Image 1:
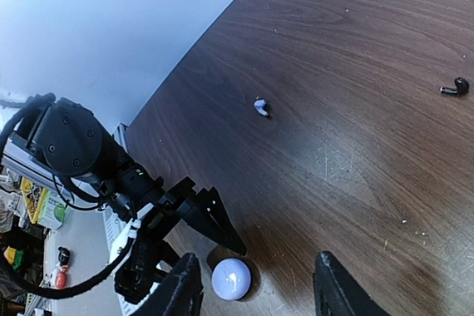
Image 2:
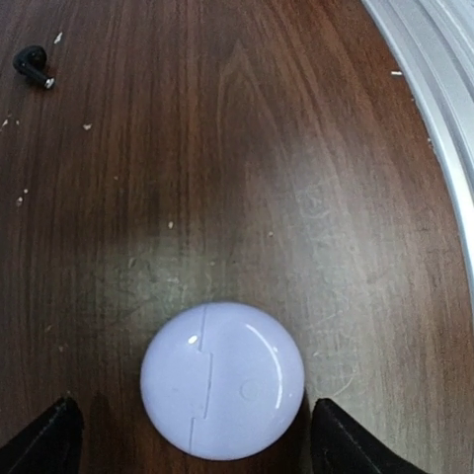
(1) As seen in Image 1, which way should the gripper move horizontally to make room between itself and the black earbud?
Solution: Left.
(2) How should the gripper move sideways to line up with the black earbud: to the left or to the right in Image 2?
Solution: Left.
